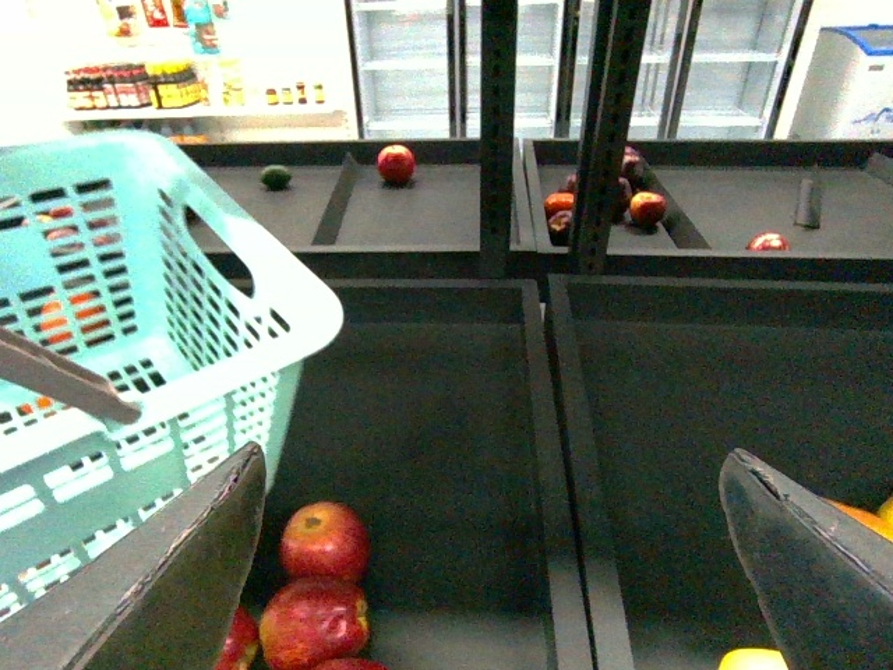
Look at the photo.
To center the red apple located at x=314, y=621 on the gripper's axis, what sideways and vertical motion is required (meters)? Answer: 0.114 to the left and 0.342 down
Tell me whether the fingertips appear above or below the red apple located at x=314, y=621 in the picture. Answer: above
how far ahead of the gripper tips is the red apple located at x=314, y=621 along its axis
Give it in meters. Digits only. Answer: 0.192
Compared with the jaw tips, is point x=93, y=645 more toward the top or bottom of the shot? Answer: bottom
